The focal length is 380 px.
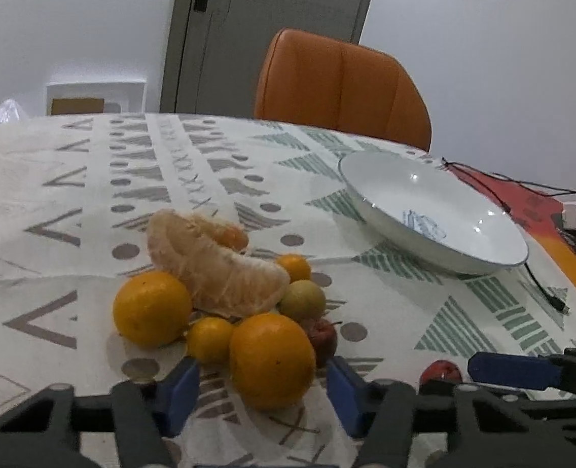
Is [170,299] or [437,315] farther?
[437,315]

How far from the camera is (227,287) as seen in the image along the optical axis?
0.632 feet

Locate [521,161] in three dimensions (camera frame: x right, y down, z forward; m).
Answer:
(0.688, -0.230, 0.946)

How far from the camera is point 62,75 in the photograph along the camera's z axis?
1340mm

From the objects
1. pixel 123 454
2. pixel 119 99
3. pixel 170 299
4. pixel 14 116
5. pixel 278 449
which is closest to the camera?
pixel 123 454

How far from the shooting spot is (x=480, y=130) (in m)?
1.087

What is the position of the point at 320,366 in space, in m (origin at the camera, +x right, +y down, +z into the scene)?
(0.017, 0.069, 0.188)

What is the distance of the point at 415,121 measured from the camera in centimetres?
87.9

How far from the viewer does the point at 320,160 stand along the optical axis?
44.9 centimetres

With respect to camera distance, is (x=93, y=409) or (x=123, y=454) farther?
(x=93, y=409)

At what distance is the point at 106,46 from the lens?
4.449 ft

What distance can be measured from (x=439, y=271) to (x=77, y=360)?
0.915 feet

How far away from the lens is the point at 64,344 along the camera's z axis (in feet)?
0.517

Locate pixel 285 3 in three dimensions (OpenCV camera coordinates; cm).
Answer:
(0.6, -106.2, 150.1)

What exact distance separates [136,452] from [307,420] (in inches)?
4.58

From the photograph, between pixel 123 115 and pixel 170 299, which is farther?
pixel 123 115

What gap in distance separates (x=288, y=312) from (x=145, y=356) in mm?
82

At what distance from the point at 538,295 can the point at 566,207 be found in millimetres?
399

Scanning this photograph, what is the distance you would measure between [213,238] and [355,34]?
182.1 centimetres

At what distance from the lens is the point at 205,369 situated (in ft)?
0.555

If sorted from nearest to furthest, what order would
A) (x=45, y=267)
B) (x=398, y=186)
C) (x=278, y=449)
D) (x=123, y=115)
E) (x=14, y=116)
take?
1. (x=278, y=449)
2. (x=45, y=267)
3. (x=398, y=186)
4. (x=123, y=115)
5. (x=14, y=116)

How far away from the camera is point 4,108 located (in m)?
1.159

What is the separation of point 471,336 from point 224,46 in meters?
1.639
